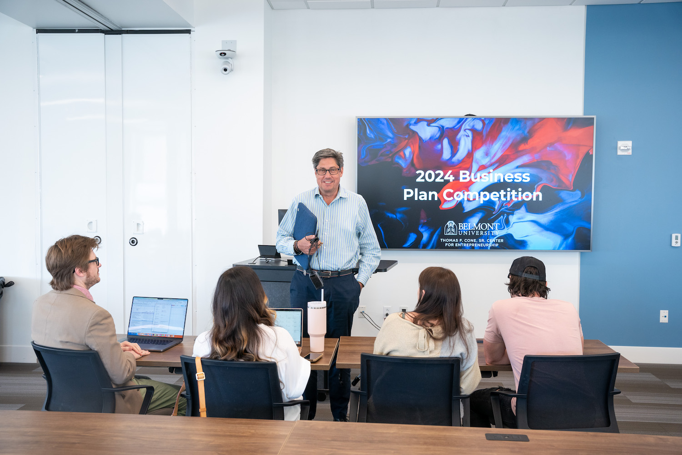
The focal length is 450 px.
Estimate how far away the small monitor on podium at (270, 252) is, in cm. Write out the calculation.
Edge pixels: (259, 252), (280, 253)
Real size: about 17.4 cm
Size in pixels = sqrt((280 - 259)^2 + (253 - 252)^2) = 21 px
Distance = focal length * real size / size in pixels = 450 * 17.4 / 21 = 372.9 cm
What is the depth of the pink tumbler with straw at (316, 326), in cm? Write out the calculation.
Edge pixels: (316, 301), (316, 352)
Real size: about 24.4 cm
Size in pixels = 352 - 301 = 51 px
Distance = focal length * real size / size in pixels = 450 * 24.4 / 51 = 215.3 cm
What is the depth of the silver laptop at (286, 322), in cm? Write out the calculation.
Edge pixels: (297, 308), (298, 346)
Real size: about 19.0 cm
Size in pixels = sqrt((298 - 297)^2 + (346 - 308)^2) = 38 px
Distance = focal length * real size / size in pixels = 450 * 19.0 / 38 = 225.0 cm
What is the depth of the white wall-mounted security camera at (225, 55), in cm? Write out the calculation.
Edge pixels: (225, 40), (225, 74)
Real size: about 30.7 cm
Size in pixels = 74 - 40 = 34 px
Distance = focal length * real size / size in pixels = 450 * 30.7 / 34 = 406.3 cm
